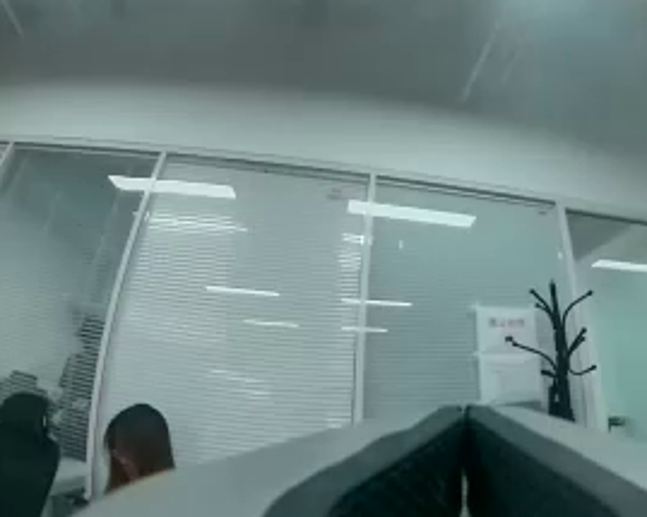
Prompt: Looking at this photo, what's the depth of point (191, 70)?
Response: Around 2.08 meters

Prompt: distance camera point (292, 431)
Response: Around 1.41 meters

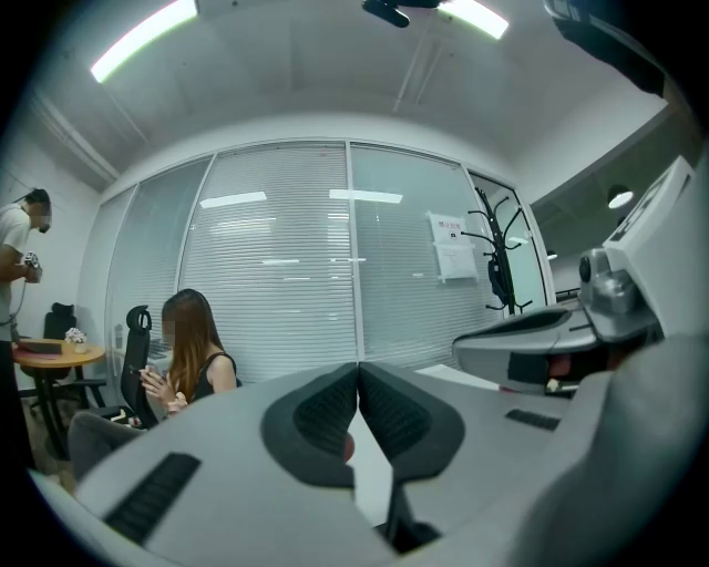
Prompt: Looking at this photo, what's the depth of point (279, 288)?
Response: Around 0.81 meters

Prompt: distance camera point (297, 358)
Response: Around 0.77 meters

